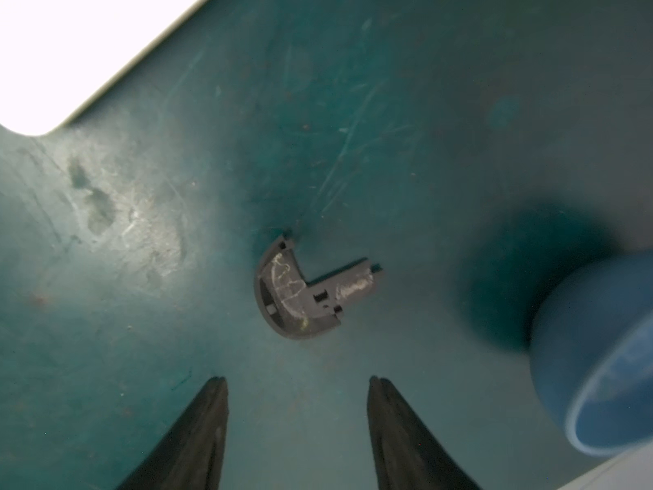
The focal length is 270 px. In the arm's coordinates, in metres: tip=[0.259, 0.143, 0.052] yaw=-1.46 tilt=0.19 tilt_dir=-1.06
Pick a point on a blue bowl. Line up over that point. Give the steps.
Blue bowl: at (603, 330)
Spot straight below the gripper: (276, 321)
Offset right in the picture ≈ 0.161 m
Offset up in the picture ≈ -0.008 m
Picture right, in the arm's axes = (cos(yaw), sin(yaw)) = (cos(-1.46), sin(-1.46)) = (0.111, -0.994)
Picture up, in the arm's axes = (-sin(yaw), cos(yaw)) = (0.994, 0.111)
Move = offset right × picture right + offset up × picture up = 0.161 × (0.111, -0.994) + (-0.008) × (0.994, 0.111) = (0.010, -0.161) m
Target = tip + move = (0.259, 0.143) + (0.010, -0.161) = (0.269, -0.018) m
Length of the move = √(0.010² + (-0.161)²) = 0.161 m
Lined up to begin with (within 0.02 m)? 0.161 ≥ 0.02, so no
